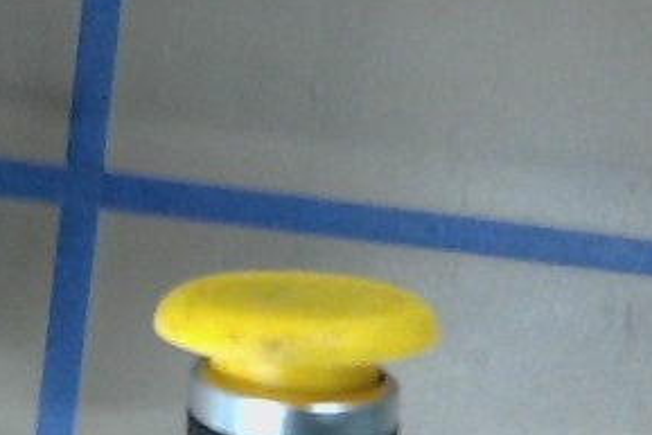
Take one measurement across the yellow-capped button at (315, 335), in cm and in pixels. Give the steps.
True span ≈ 4.1 cm
Edges: (154, 320), (432, 346)
Apparent span = √((432 − 154)² + (346 − 320)²) = 279 px
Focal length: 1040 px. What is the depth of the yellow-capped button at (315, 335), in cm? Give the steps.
Distance from the camera = focal length × true span / apparent span = 1040 × 4.1 / 279 = 15.3 cm
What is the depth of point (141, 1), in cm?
26.4
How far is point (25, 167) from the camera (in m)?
0.264
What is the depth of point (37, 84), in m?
0.262
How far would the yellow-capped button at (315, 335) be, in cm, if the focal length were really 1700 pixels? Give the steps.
Distance from the camera = focal length × true span / apparent span = 1700 × 4.1 / 279 = 25.0 cm
